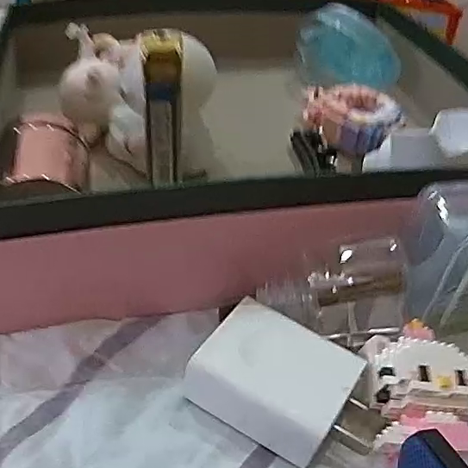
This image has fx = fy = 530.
- gripper opening for the white charger block at <274, 381>: 4.9 centimetres
- depth at the white charger block at <274, 381>: 16.0 centimetres
